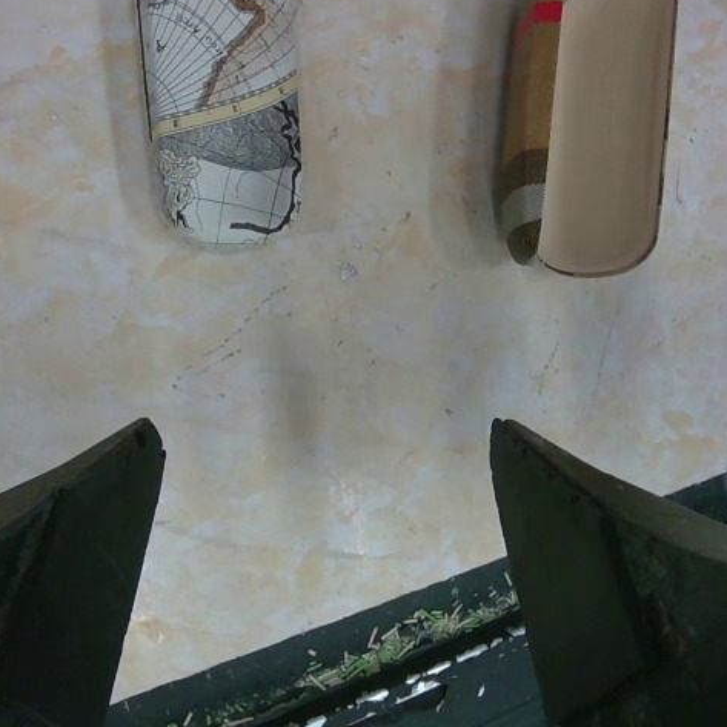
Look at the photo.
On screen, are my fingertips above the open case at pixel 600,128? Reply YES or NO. NO.
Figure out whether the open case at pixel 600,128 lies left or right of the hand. Right.
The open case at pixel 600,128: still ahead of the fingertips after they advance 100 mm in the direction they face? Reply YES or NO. YES.
